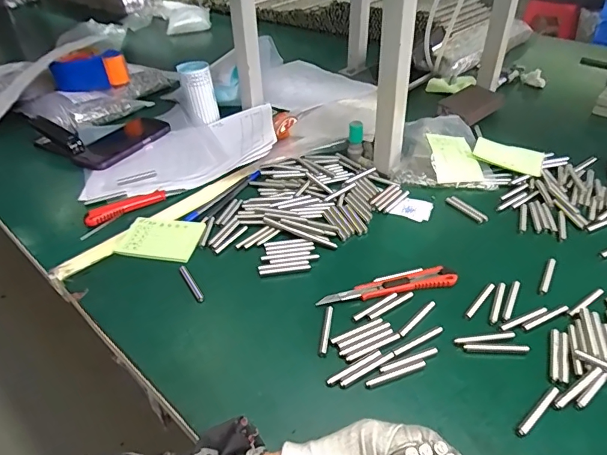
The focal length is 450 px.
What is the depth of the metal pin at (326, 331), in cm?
44.0
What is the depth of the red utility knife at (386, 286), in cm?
47.9
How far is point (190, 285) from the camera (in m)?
0.49
